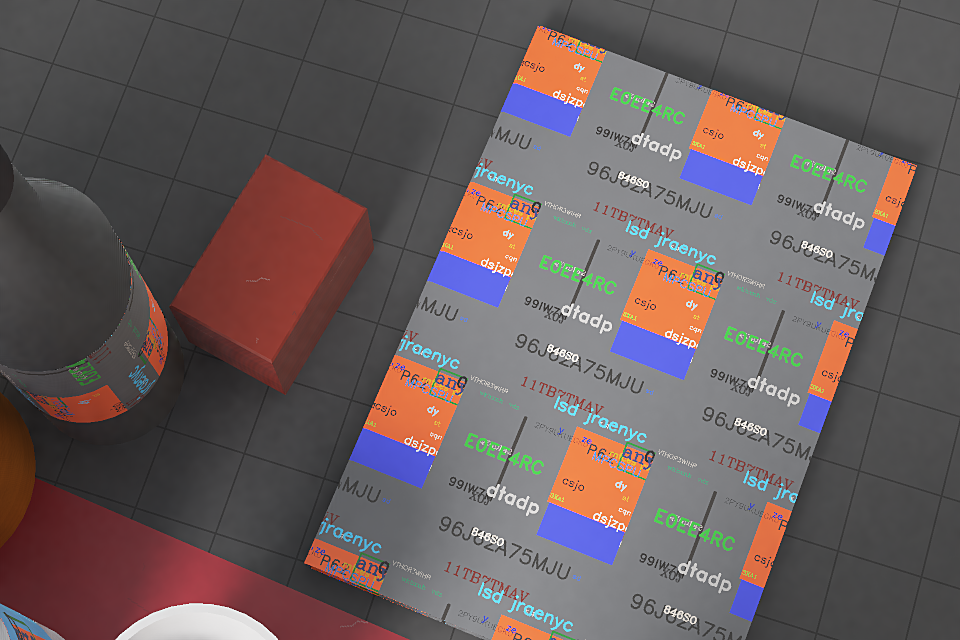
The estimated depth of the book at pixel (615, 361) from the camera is 70.9 cm.
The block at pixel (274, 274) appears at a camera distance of 67.6 cm.
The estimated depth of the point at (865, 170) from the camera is 73.1 cm.
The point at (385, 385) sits 70.6 cm from the camera.
